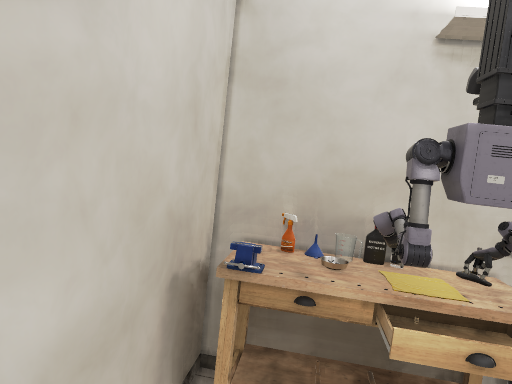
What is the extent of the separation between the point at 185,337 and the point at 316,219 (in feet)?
3.36

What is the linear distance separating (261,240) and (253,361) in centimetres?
70.4

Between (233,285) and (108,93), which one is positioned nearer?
(108,93)

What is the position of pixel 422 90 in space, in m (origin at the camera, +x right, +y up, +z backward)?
(0.962, 0.587, -2.125)

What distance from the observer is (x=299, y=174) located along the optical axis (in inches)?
89.15

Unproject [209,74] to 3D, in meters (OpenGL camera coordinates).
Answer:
(-0.242, 0.611, -1.913)

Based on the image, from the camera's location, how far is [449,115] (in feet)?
6.92

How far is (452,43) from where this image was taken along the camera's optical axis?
2.08 meters

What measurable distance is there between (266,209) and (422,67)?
4.042 feet

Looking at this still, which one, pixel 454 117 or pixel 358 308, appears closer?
pixel 358 308

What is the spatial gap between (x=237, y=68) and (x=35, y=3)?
1622 millimetres

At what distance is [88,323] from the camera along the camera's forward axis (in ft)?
3.53

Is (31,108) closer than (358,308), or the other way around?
(31,108)

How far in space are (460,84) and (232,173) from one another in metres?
1.42

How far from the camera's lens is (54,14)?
2.613 ft

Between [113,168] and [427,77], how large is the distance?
1836mm

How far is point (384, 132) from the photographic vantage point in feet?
7.12

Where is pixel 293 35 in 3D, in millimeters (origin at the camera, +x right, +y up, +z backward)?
(226, 944, -2217)

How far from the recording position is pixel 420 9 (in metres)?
2.10

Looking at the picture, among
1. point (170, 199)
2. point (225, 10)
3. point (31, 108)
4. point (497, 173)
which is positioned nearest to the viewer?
point (31, 108)

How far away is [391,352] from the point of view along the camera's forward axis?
1.38 m

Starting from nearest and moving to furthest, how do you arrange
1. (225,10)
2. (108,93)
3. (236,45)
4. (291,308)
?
(108,93) → (291,308) → (225,10) → (236,45)

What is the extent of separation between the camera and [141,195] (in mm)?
1312
